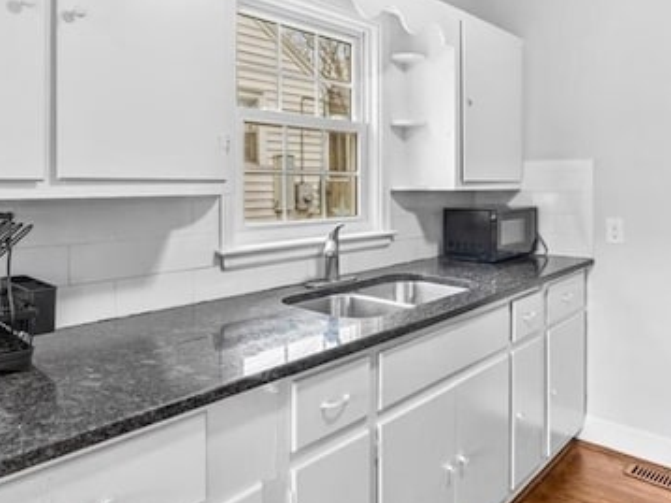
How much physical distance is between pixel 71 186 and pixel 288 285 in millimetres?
1093

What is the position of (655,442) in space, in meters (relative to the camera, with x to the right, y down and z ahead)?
(1.52, 0.90, 2.84)

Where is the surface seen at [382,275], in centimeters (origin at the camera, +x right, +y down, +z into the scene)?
(20, 10, 249)

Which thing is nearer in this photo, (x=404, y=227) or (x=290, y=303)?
(x=290, y=303)

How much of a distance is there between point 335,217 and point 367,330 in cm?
104

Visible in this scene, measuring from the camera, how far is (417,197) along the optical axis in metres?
2.91

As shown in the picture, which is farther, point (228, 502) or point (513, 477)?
point (513, 477)

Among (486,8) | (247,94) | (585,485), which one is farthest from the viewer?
(486,8)

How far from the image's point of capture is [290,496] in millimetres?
1403

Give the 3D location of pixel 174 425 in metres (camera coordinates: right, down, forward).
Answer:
(-0.31, 0.33, 1.13)

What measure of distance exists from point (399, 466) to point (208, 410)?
75cm

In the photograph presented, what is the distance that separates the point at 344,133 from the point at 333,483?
1572 mm

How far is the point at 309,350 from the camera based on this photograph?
4.69ft

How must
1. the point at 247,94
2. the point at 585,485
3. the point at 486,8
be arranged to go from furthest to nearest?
the point at 486,8, the point at 585,485, the point at 247,94

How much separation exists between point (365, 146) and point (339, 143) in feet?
0.45

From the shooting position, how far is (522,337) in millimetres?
2359

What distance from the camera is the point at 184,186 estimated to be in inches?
59.8

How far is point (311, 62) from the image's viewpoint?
245 centimetres

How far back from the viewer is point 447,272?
8.50 feet

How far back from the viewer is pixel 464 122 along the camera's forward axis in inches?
102

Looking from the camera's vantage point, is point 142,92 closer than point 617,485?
Yes

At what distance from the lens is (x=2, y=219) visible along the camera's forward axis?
1.27 meters

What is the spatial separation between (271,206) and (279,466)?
3.83 feet
